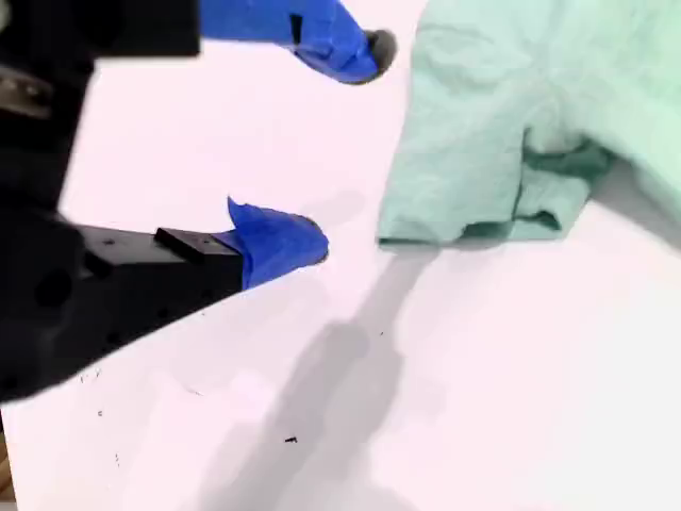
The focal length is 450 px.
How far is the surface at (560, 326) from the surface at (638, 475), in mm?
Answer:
That's roughly 43 mm.
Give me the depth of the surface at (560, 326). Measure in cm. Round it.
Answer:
The camera is 14 cm from the surface at (560, 326).
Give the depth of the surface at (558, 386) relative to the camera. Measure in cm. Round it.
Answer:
Roughly 13 cm from the viewpoint.
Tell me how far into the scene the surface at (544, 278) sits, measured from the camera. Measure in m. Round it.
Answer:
It's about 0.15 m away.
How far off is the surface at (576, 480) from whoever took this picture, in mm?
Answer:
115 mm, roughly.
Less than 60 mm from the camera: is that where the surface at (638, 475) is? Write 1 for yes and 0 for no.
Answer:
0
